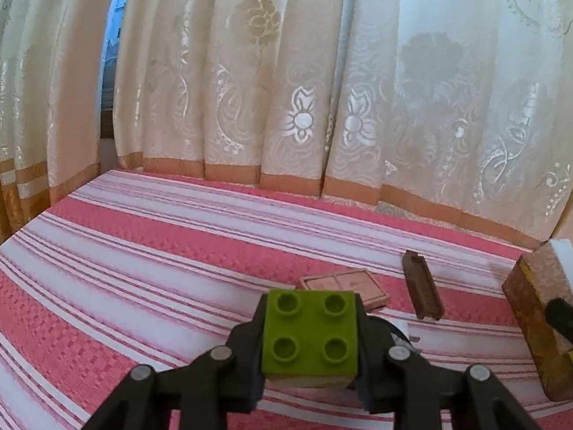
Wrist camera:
1. How broad is the green brick at (309,328), in m? A rough figure will do.
0.03
2. How far is the green brick at (309,328) to the striped cloth at (139,267), in m? A rough figure will do.
0.21
